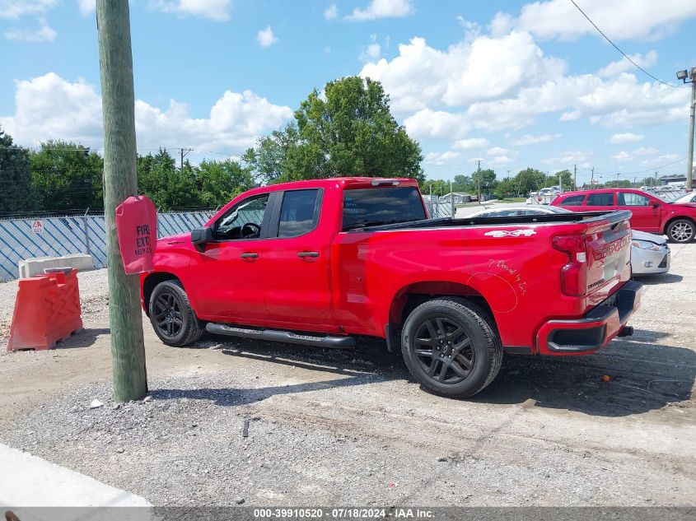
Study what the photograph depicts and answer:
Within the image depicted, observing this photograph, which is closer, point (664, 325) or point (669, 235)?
point (664, 325)

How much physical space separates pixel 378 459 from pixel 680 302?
6.83 m

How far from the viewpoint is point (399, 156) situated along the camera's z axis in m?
43.3

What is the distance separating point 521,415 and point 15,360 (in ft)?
19.5

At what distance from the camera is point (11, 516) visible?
2.90m

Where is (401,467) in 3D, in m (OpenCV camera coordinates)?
(0.35, 1.37, 3.74)

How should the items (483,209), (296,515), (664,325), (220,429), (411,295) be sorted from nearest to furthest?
(296,515) < (220,429) < (411,295) < (664,325) < (483,209)

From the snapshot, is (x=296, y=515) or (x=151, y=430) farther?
(x=151, y=430)

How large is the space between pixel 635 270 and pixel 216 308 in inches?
306

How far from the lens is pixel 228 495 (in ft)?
11.5

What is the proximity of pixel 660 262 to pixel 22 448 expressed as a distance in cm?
1025

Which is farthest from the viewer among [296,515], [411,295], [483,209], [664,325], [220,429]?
[483,209]

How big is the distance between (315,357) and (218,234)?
5.89 feet

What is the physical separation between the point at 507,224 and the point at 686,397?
6.99 feet

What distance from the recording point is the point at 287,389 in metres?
5.41

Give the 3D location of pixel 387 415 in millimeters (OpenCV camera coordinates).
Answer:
(325, 1275, 4680)

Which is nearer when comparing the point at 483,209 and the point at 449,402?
the point at 449,402

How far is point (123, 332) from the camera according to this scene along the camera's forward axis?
190 inches

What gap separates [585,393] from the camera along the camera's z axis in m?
4.99

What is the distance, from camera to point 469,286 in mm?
4656

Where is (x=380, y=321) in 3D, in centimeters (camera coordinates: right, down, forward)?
(30, 57, 527)

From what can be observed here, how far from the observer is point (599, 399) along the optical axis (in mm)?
4836

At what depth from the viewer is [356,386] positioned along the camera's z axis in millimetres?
5453
